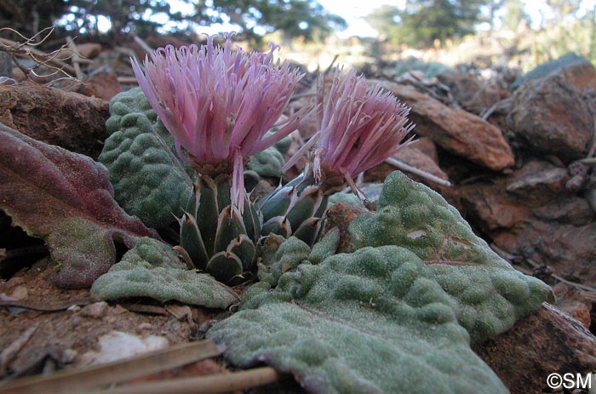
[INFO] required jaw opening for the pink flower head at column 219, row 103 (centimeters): 4
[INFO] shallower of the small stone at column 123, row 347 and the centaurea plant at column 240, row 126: small stone
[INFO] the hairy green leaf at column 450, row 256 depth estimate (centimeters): 14
